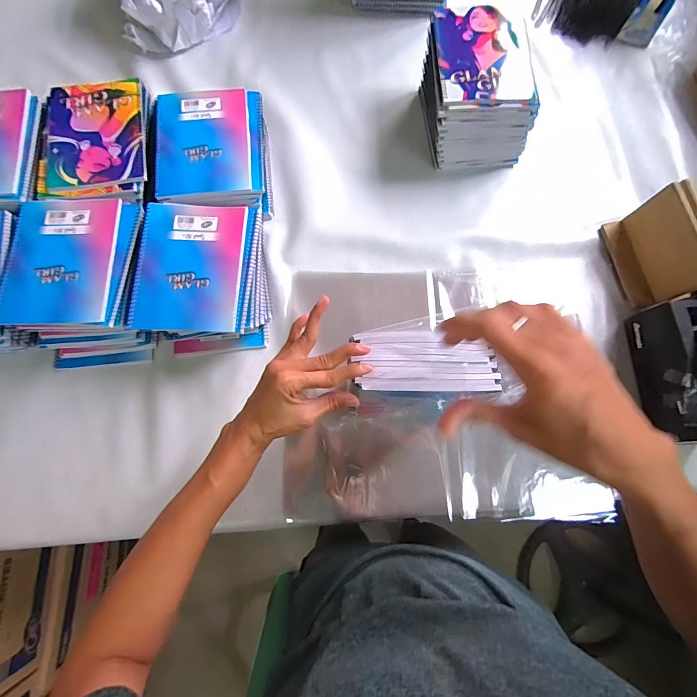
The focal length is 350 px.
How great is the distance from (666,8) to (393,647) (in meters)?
1.152

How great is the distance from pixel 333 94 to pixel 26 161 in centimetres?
54.9

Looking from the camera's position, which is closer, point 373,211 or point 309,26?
point 373,211

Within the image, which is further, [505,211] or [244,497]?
[505,211]

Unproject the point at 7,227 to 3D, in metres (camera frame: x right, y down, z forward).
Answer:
(-0.513, -0.182, 0.530)

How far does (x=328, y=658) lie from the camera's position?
0.849 ft

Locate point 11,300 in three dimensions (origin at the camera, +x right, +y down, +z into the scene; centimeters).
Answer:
(-47.7, -6.7, 49.9)

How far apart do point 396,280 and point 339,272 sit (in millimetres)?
100

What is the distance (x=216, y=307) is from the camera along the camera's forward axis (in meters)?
0.502

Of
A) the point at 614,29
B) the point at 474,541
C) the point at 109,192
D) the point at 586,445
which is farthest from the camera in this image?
the point at 474,541

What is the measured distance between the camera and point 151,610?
11.53 inches

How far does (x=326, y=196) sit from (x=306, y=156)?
0.307ft

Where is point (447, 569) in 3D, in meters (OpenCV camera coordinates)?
(0.111, 0.247, 0.394)

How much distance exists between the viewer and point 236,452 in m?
0.341

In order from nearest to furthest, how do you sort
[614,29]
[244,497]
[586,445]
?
[586,445] < [244,497] < [614,29]

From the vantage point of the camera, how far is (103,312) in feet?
1.635

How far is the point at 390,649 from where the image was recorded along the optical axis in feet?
0.868

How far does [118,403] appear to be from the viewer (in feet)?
1.822

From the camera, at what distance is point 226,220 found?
0.532 meters

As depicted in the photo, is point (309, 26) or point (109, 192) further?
point (309, 26)

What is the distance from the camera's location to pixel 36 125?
0.577 meters

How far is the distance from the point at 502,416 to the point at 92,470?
0.595 m

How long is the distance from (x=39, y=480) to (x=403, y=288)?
64.4 centimetres
